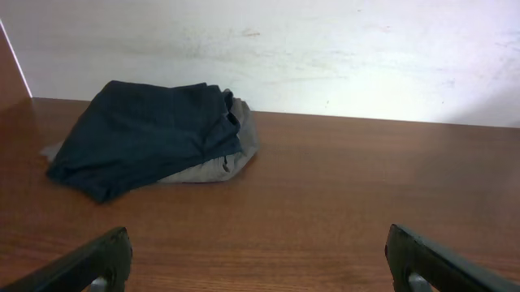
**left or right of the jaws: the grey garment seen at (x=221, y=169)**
The lateral correction needed for the grey garment seen at (x=221, y=169) is to the left.

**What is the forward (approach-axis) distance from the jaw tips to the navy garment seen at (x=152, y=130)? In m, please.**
Along where the gripper points, the separation between its tips and the navy garment seen at (x=152, y=130) is 0.299 meters.

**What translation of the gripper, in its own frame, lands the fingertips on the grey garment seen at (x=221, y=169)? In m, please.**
Measured from the fingertips in the gripper frame, the grey garment seen at (x=221, y=169) lies 0.055 meters left, 0.118 meters down and 0.247 meters forward.

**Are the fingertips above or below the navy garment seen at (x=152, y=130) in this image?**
The fingertips appear below the navy garment seen at (x=152, y=130) in the image.

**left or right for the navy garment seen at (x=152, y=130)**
The navy garment seen at (x=152, y=130) is positioned to the gripper's left.

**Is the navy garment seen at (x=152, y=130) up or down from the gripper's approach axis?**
To aim directly at the navy garment seen at (x=152, y=130), the end effector must shift, in its own frame, down.

